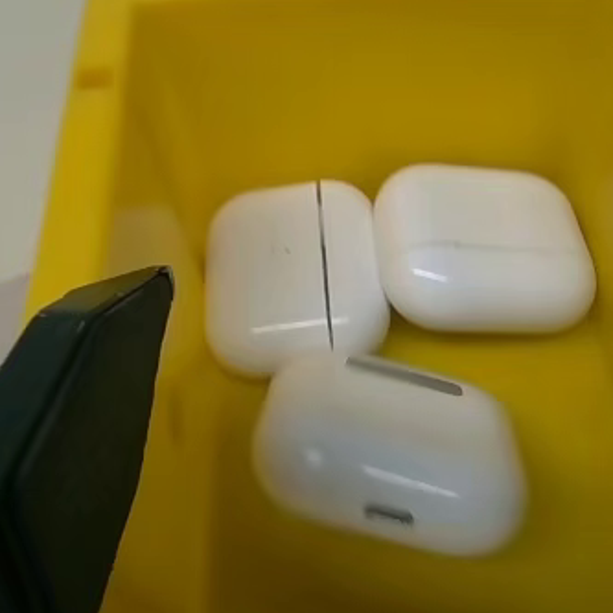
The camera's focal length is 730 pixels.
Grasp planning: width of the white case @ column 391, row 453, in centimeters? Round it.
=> 3 centimeters wide.
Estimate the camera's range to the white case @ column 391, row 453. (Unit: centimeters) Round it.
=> It's about 13 centimeters away.
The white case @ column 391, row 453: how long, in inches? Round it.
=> close to 2 inches
